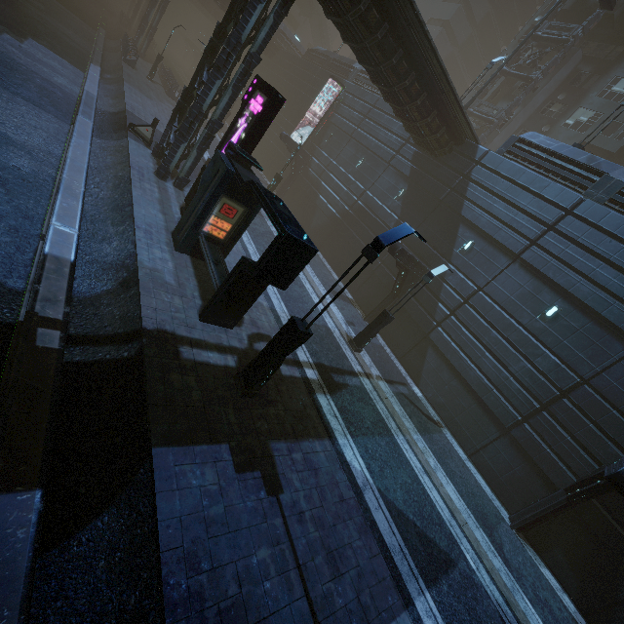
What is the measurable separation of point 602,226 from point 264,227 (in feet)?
56.5

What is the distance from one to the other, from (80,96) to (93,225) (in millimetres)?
13551

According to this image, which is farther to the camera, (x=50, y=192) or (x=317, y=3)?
(x=317, y=3)

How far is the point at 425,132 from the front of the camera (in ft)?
60.1

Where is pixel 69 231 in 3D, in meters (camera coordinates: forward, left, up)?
(8.64, 6.71, 2.23)

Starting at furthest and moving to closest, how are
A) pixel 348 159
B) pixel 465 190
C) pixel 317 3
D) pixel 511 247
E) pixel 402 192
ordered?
pixel 317 3
pixel 348 159
pixel 402 192
pixel 465 190
pixel 511 247

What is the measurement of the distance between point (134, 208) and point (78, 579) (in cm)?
1048

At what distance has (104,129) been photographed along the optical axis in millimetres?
16750

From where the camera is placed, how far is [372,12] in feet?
42.7

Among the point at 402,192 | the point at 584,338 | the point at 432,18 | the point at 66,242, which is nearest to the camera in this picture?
the point at 66,242

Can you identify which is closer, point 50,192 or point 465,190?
point 50,192

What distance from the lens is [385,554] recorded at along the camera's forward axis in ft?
24.1

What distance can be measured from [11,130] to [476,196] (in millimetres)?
21497

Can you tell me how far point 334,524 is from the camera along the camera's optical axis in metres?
7.01

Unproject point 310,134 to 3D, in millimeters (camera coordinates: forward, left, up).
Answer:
(30234, 142, 17243)

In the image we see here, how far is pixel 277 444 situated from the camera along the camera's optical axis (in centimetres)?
759

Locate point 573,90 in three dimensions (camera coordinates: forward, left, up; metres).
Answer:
(29.06, -24.39, 20.66)

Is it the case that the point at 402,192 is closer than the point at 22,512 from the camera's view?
No

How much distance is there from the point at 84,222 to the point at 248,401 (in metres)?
8.27

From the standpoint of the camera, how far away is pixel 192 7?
243 ft

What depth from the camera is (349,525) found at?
7.27 meters

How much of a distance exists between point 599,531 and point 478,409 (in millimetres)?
5629

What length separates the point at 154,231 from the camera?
429 inches
